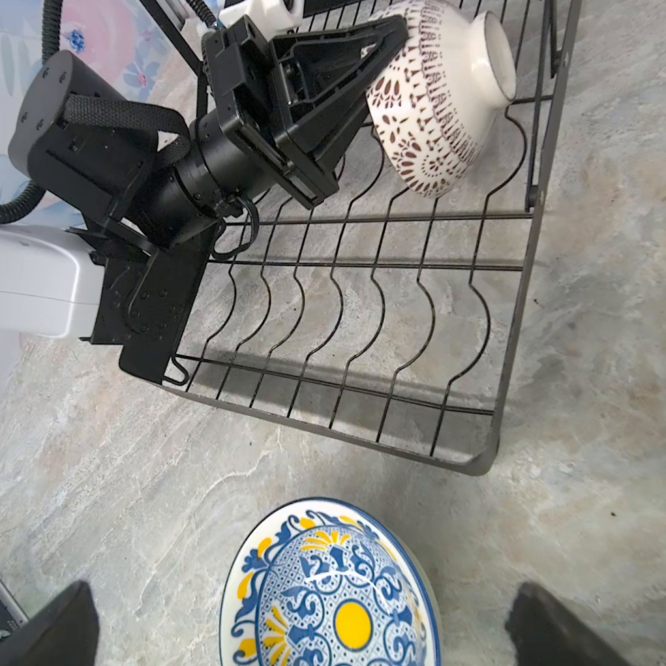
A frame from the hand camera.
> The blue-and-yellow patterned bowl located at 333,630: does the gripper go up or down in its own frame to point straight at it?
down
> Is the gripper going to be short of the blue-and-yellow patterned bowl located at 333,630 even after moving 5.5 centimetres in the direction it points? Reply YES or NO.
YES
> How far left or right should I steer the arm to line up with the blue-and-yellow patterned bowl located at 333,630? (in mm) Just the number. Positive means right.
14
